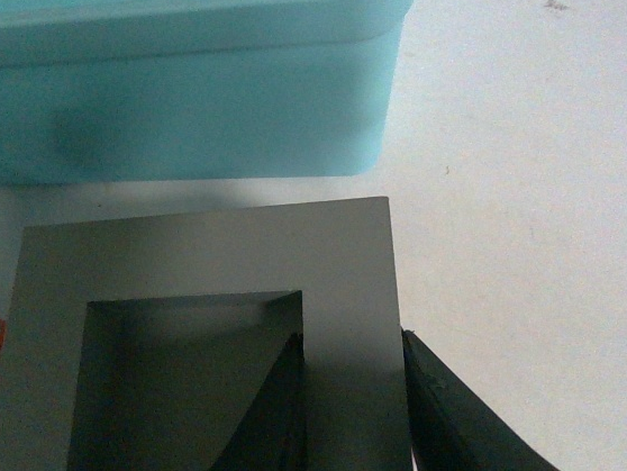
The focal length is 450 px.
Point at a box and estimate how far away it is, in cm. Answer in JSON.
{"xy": [179, 307], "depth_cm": 10.8}
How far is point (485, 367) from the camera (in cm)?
16.1
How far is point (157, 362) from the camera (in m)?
0.107
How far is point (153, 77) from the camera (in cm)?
11.8
